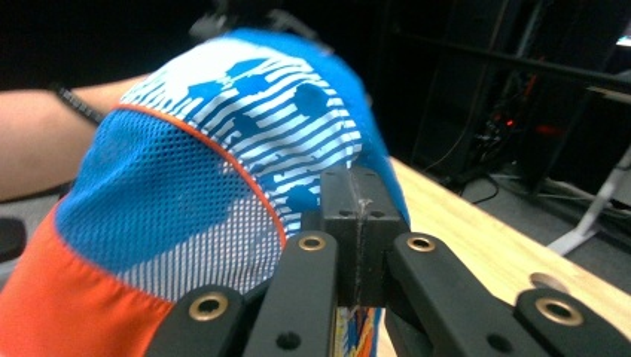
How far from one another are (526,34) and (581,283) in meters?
1.777

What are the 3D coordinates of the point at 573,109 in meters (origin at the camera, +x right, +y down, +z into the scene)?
(1.132, -0.301, 1.404)

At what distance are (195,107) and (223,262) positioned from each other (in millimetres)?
61

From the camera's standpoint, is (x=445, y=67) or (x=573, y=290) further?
(x=445, y=67)

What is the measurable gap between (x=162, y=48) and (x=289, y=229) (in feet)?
3.996

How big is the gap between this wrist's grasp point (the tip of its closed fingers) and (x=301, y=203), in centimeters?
1.7

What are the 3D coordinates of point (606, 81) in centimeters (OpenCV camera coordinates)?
(82.6, -27.5, 91.1)

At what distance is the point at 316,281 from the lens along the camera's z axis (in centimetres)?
6.1

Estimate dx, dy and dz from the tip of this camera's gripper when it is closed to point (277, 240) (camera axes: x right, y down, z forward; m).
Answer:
(-0.023, 0.016, 0.007)

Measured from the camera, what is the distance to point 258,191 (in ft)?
0.394

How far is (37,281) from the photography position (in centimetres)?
12.4

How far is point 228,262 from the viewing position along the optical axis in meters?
0.118

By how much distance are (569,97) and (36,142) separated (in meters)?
1.860

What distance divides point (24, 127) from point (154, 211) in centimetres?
26.8

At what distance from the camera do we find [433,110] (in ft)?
5.215

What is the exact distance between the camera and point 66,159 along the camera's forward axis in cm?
31.8

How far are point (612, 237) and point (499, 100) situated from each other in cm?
89.3

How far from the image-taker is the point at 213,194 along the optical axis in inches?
5.18

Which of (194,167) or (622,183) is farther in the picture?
(622,183)

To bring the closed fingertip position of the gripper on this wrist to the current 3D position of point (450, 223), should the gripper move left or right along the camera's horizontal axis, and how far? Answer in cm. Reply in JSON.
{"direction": "right", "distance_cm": 23.0}

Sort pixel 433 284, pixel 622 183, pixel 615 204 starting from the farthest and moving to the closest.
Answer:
1. pixel 615 204
2. pixel 622 183
3. pixel 433 284

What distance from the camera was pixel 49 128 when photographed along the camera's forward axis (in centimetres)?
30.2

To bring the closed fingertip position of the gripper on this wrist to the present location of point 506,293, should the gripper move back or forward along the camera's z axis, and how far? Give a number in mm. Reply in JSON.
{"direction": "forward", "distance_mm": 328}

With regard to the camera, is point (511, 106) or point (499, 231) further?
point (511, 106)

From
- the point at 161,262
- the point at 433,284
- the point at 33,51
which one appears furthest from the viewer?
the point at 33,51

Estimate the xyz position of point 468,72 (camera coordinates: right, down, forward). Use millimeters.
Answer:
(663, -460, 1395)

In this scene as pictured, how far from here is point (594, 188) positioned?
1.725m
